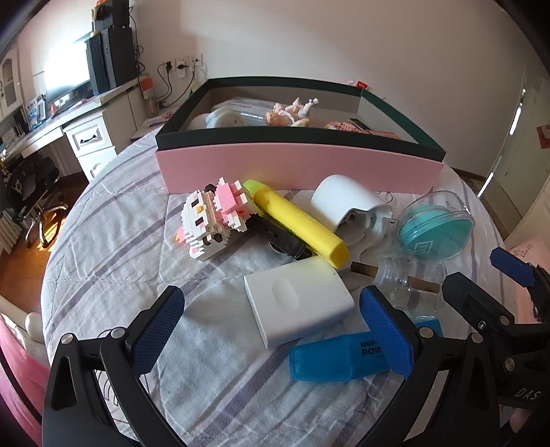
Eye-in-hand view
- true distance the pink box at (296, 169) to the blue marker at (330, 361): 5.6 inches
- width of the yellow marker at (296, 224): 0.6 inches
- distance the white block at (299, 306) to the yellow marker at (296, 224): 1.7 inches
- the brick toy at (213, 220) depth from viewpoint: 4.9 inches
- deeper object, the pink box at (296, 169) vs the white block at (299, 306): the pink box
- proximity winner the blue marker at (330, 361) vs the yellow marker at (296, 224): the blue marker
